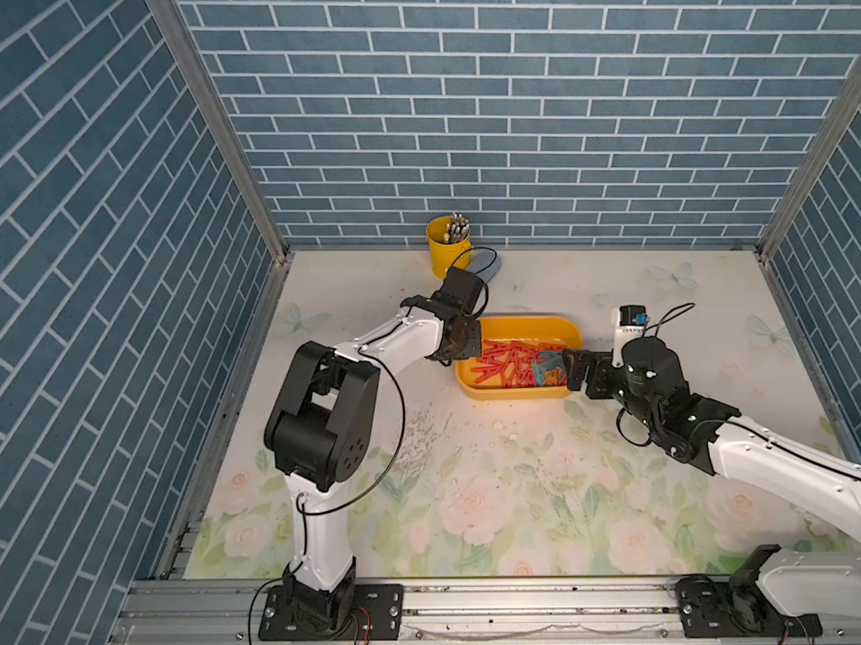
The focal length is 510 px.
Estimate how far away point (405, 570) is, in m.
0.794
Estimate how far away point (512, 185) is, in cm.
113.7
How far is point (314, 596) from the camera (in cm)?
63.5
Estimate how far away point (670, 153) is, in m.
1.068
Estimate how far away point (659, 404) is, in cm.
63.6
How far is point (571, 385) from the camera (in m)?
0.770
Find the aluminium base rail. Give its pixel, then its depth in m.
(613, 639), 0.738 m
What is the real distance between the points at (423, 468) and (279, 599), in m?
0.278
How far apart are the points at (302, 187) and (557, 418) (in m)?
0.741
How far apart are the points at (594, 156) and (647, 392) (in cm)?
58.7
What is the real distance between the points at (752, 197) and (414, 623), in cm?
107.2
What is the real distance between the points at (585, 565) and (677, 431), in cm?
32.3
